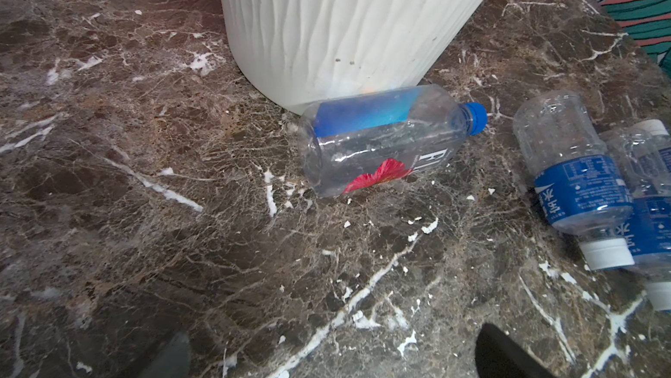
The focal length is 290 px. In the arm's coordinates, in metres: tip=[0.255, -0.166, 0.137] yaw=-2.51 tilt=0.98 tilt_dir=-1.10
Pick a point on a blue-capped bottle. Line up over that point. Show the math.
Blue-capped bottle: at (385, 148)
Going straight down, the gripper lands at: (285, 343)
Gap right in the picture ≈ 0.061 m
Gap up in the picture ≈ 0.119 m
Picture right, in the arm's axes = (cos(yaw), sin(yaw)) = (cos(-2.51), sin(-2.51)) = (-0.807, -0.590)
Picture up, in the arm's axes = (-sin(yaw), cos(yaw)) = (0.590, -0.807)
Move = gap right · picture right + gap up · picture up = 0.061 · (-0.807, -0.590) + 0.119 · (0.590, -0.807) = (0.021, -0.132) m
Target = tip + move = (0.255, -0.166) + (0.021, -0.132) = (0.276, -0.298) m
Distance to move = √(0.021² + (-0.132)²) = 0.134 m
Lined up already (within 0.02 m)? 0.134 ≥ 0.02, so no
